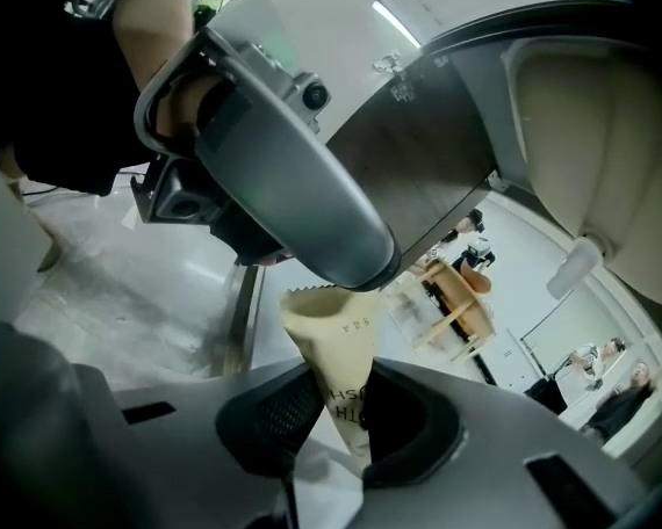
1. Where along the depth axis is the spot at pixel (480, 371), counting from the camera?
I'd estimate 1.911 meters.
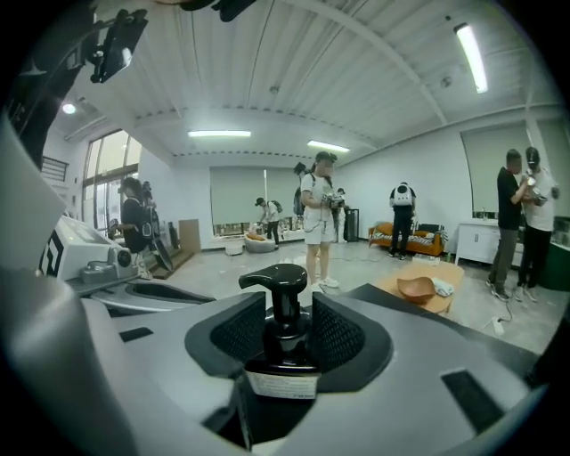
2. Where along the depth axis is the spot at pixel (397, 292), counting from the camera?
I'd estimate 0.635 meters.
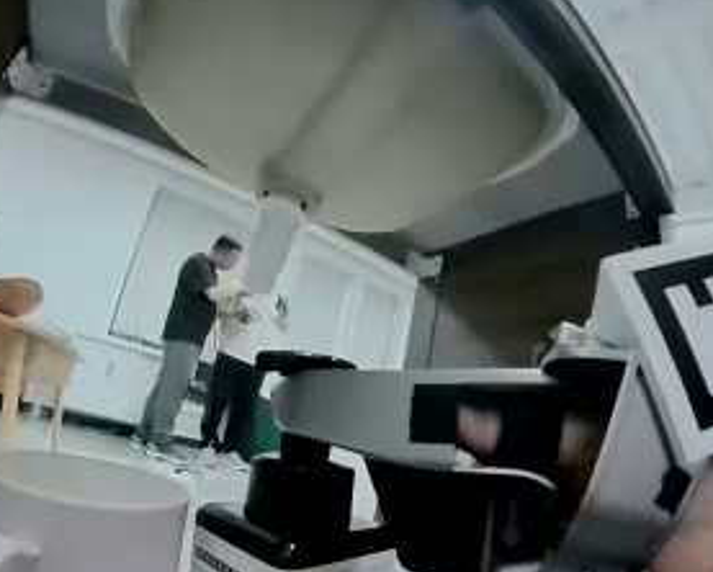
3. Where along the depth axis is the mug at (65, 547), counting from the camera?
I'd estimate 0.076 meters.
